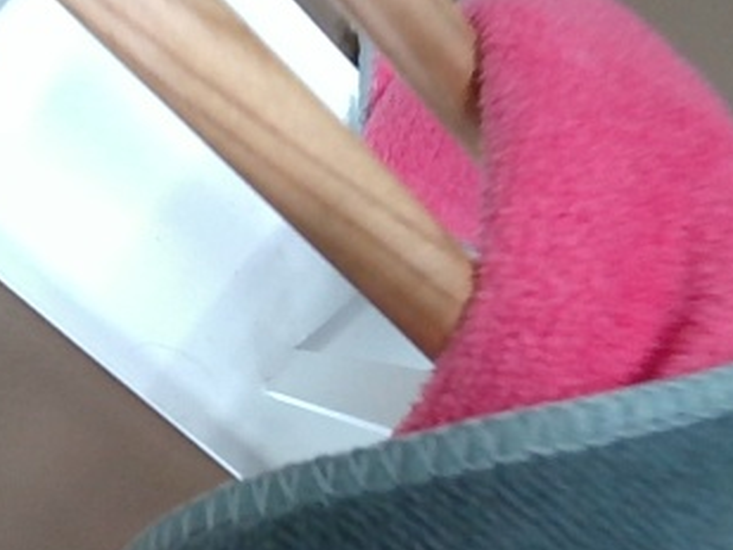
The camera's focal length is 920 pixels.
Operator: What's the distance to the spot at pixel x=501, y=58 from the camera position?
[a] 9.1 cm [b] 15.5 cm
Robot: b
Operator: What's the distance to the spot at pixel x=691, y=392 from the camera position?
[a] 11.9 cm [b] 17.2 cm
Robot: a
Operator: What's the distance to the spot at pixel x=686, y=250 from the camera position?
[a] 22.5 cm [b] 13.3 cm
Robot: b
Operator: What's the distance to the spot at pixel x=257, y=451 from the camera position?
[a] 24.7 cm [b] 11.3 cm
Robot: a
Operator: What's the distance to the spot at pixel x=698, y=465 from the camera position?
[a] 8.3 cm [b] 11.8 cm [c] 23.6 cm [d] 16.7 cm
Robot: b
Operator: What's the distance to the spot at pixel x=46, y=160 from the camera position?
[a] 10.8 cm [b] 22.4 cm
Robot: b
